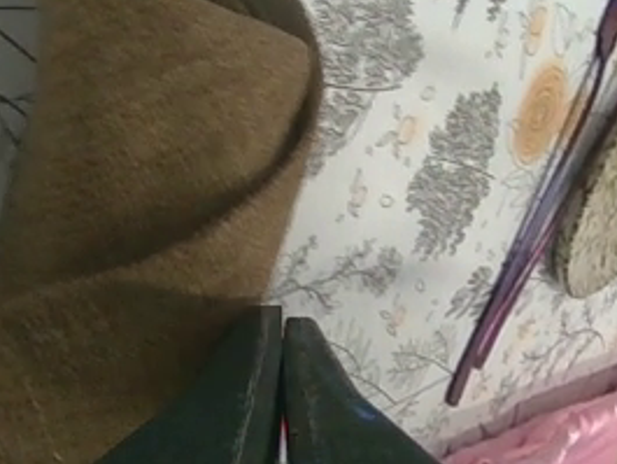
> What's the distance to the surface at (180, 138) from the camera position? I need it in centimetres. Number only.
13.6
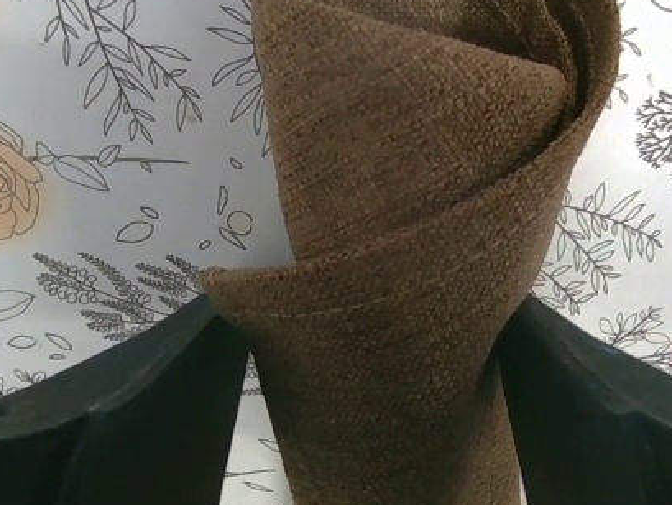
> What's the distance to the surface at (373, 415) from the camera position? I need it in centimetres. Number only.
11.2
